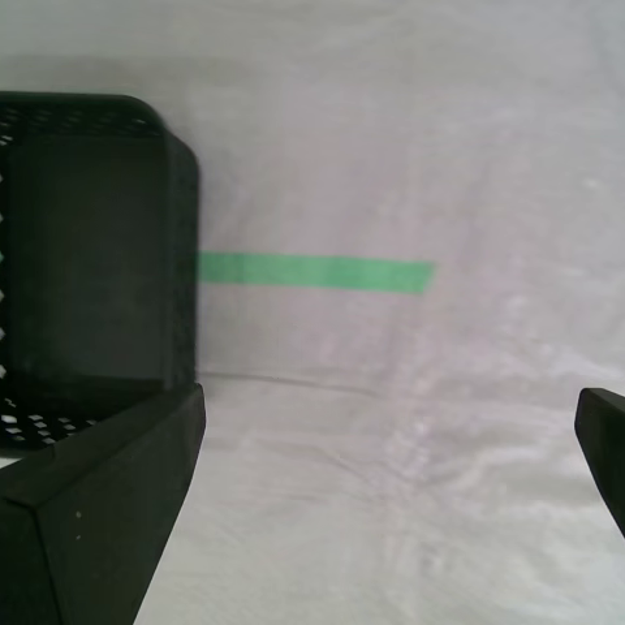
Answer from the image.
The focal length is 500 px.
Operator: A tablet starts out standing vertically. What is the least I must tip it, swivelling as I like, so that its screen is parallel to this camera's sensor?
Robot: approximately 81°
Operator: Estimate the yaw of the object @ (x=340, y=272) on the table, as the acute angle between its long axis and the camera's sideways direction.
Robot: approximately 3°
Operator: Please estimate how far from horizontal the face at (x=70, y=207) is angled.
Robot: approximately 1°
